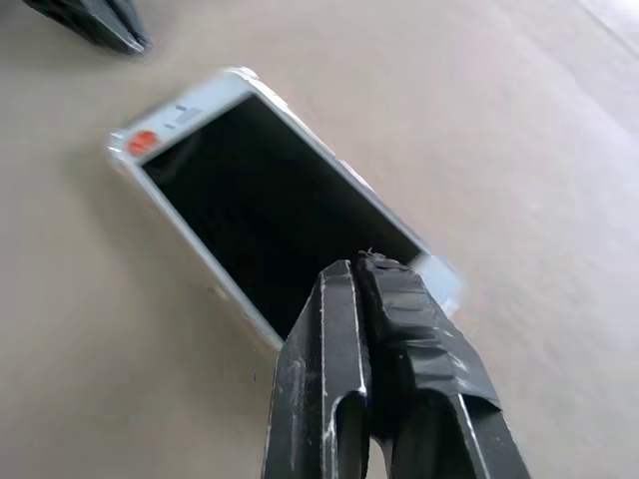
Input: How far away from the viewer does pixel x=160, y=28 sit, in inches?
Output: approximately 7 in
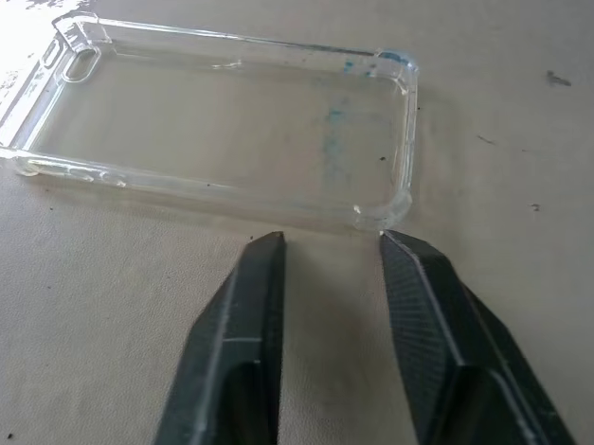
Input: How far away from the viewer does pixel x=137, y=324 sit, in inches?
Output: approximately 4 in
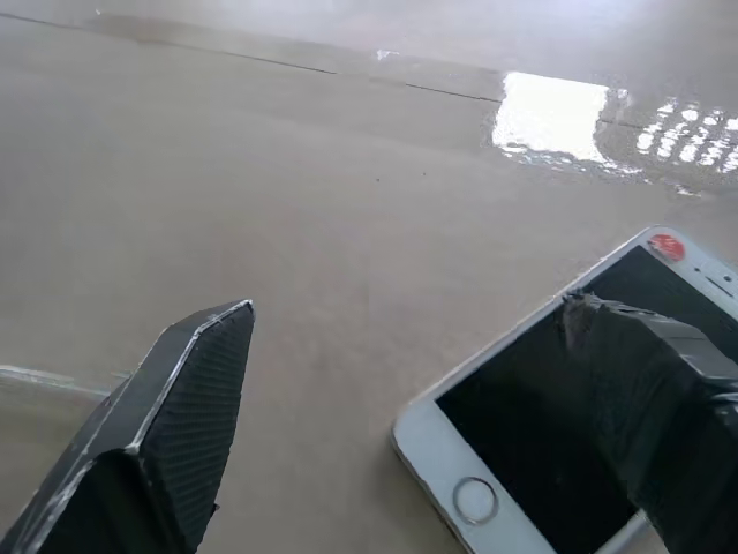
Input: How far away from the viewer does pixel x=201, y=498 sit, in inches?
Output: approximately 3 in
